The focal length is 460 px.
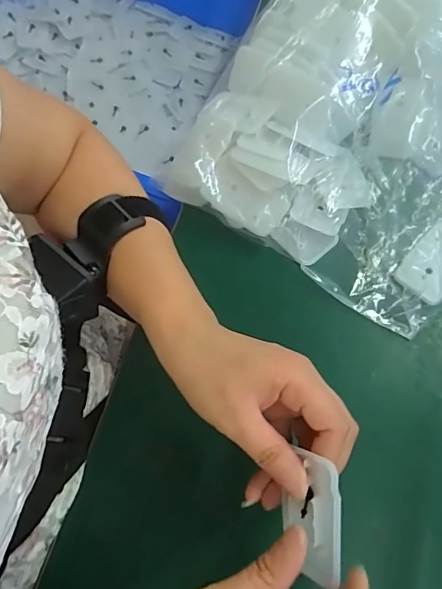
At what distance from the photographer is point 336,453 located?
23.8cm

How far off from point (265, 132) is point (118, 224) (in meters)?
0.160

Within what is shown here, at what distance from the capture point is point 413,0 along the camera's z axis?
36.2 cm

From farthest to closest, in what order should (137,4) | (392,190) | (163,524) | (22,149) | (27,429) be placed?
(137,4), (392,190), (163,524), (22,149), (27,429)

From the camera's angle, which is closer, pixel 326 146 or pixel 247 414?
pixel 247 414

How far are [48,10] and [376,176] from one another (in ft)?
2.048

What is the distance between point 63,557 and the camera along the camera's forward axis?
0.333 metres

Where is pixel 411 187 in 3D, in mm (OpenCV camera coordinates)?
(168, -94, 385)

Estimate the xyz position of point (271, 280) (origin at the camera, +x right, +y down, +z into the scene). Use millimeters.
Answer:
(43, -11, 371)

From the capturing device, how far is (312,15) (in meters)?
0.385

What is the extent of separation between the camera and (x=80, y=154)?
0.328 metres

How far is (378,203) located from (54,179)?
0.828 feet

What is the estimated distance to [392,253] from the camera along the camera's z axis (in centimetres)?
36.6

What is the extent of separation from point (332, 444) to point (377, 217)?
21.4 cm

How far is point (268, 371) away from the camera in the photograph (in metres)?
0.246

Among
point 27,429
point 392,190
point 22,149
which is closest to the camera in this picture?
point 27,429

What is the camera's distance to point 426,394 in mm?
332

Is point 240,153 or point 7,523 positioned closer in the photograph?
point 7,523

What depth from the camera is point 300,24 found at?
390mm

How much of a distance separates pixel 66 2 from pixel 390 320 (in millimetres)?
714

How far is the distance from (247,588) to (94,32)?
30.07 inches

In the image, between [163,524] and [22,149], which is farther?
[163,524]

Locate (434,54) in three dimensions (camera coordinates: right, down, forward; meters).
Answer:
(0.168, -0.188, 0.343)
